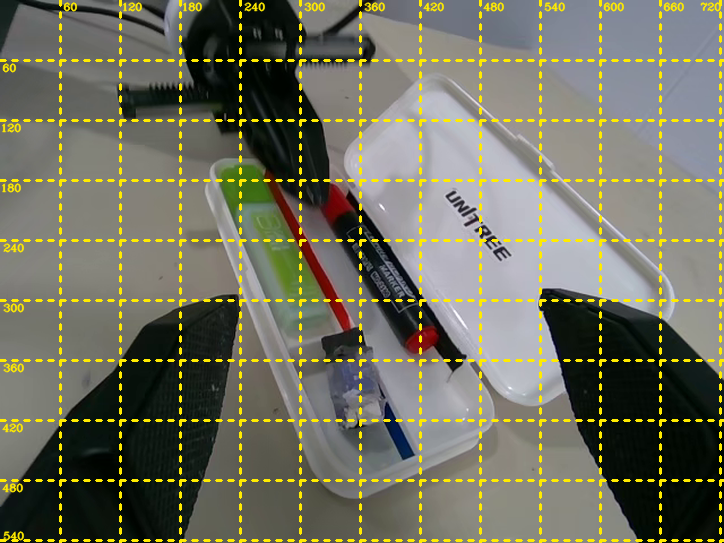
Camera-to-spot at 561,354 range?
About 93 millimeters
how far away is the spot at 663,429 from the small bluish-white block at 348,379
About 134 millimeters
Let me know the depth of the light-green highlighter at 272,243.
About 228 millimeters
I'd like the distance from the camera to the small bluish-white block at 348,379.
About 186 millimeters
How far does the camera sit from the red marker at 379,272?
About 239 millimeters
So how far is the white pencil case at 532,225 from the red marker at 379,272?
About 84 millimeters
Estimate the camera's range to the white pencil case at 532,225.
About 236 millimeters
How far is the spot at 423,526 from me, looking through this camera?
About 177 millimeters
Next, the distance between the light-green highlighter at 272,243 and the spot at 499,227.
About 122 millimeters
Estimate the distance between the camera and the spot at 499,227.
About 243 millimeters
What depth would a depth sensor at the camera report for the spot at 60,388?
About 169 millimeters
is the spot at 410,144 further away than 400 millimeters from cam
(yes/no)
No
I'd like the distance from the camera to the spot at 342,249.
About 269 millimeters
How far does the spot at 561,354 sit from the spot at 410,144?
About 208 millimeters
